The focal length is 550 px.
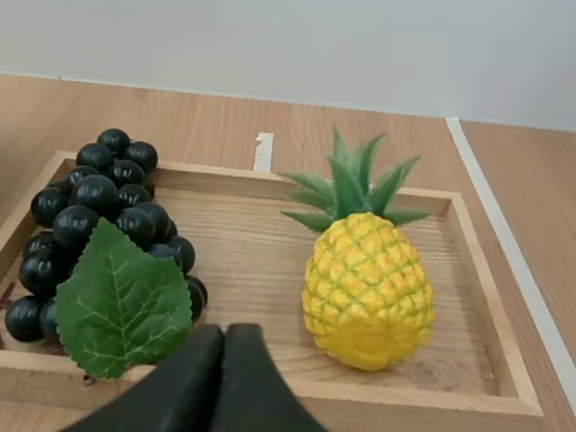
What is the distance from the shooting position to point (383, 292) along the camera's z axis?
0.713 feet

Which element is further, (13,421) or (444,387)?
(444,387)

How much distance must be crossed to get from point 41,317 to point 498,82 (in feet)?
1.320

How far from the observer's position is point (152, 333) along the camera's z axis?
0.224m

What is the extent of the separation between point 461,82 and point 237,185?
0.239 meters

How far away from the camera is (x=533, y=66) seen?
45.5 cm

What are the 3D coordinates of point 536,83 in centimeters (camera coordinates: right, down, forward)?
(21.5, -11.5, 46.4)

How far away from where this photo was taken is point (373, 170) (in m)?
0.404

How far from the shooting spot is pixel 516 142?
1.510 feet

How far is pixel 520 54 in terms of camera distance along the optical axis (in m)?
0.448

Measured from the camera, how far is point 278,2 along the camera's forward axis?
429 millimetres

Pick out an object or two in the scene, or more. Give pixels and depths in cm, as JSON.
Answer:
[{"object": "pineapple", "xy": [369, 284], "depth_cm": 21.9}, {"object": "tray", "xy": [259, 264], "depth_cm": 30.3}]

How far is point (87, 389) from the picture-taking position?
8.90 inches

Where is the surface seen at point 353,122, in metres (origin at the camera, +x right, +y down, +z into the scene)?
(0.056, -0.080, 0.461)

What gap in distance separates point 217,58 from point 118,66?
0.088 metres

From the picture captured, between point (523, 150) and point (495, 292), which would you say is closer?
point (495, 292)

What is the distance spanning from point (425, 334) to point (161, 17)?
0.339 meters

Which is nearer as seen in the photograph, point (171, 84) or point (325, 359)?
point (325, 359)
